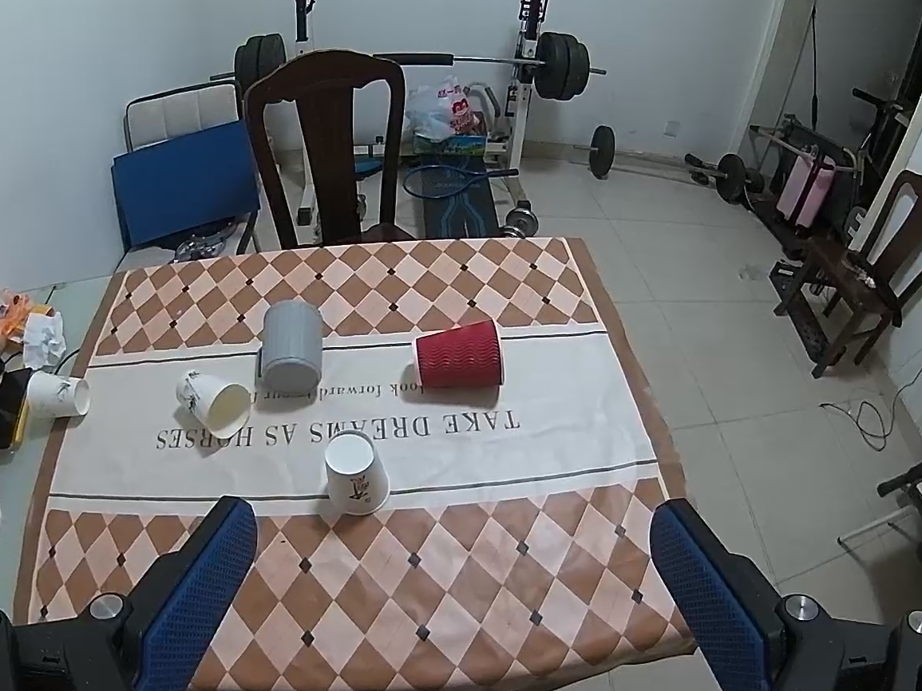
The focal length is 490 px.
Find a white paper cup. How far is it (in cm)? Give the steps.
Position in the image: (356, 471)
Edges: (327, 475), (385, 470)
Span in the image = √((385 - 327)² + (475 - 470)²) = 58 px
Actual span ≈ 5.8 cm
Depth = focal length × actual span / span in the image = 490 × 5.8 / 58 = 49.0 cm
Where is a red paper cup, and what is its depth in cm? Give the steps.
Position in the image: (462, 356)
Edges: (417, 362), (500, 352)
Span in the image = √((500 - 417)² + (362 - 352)²) = 84 px
Actual span ≈ 9.9 cm
Depth = focal length × actual span / span in the image = 490 × 9.9 / 84 = 57.8 cm
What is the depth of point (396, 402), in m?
0.601
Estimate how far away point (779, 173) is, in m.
2.448
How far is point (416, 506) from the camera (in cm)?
51.7
